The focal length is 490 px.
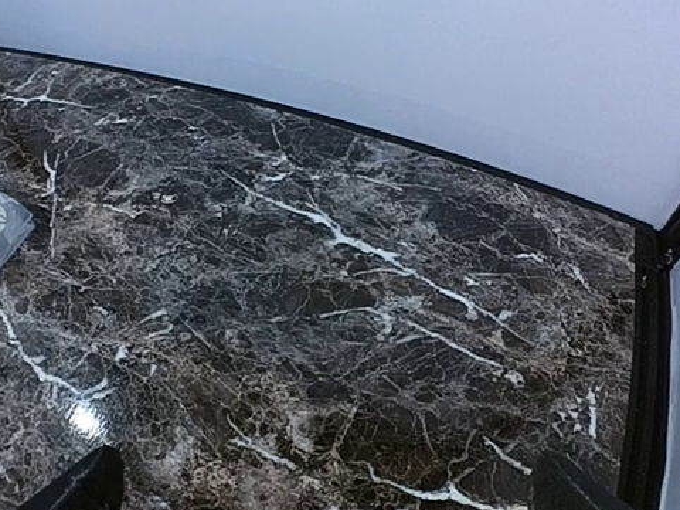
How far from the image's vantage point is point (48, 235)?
411 mm

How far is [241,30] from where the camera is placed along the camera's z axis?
511 millimetres

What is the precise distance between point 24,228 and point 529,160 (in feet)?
1.69

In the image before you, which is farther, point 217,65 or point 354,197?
point 217,65

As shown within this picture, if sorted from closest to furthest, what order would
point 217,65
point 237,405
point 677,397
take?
1. point 237,405
2. point 677,397
3. point 217,65

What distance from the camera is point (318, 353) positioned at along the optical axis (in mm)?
357

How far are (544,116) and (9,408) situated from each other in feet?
1.81

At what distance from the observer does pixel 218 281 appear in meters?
0.39

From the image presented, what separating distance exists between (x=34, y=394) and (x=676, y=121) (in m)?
0.62

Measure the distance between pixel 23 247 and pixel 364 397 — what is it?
1.138ft

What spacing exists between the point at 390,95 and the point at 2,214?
40.9 centimetres

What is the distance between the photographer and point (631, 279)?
41.1cm

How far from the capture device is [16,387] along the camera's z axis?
318 millimetres

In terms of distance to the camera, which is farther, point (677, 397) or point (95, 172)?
point (95, 172)

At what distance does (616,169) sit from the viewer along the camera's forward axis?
45.4 cm

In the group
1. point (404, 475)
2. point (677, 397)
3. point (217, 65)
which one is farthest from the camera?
point (217, 65)

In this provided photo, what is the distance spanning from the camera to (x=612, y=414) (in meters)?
0.33

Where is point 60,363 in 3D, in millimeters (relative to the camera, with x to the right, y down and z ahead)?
(-221, 88, 335)

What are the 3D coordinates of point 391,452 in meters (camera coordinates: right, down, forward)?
(0.036, 0.135, 0.313)

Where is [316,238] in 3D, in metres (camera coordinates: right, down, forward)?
(-0.020, -0.014, 0.424)

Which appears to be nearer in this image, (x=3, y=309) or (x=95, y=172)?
(x=3, y=309)

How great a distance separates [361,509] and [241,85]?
0.49 m

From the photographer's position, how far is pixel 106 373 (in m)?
0.34
